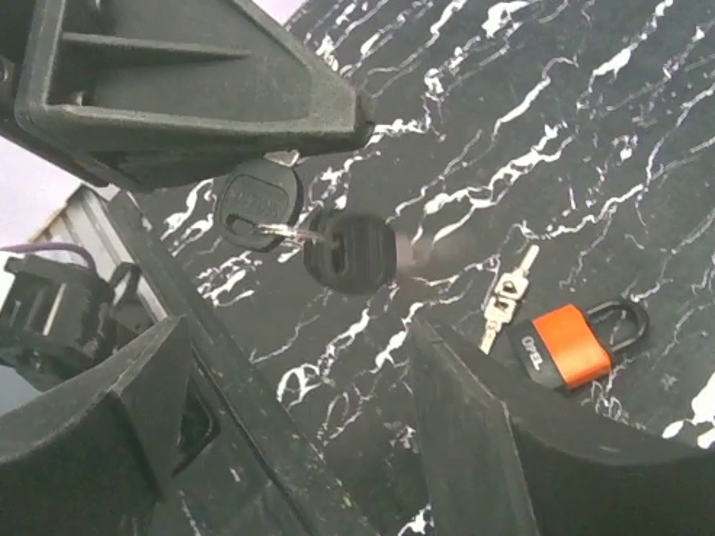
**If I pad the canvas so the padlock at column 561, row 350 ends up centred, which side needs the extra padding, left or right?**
right

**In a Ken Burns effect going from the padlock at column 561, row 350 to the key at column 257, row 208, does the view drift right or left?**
left

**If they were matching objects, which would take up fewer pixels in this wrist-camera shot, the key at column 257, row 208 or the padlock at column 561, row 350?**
the padlock

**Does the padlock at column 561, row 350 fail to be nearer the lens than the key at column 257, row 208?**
yes

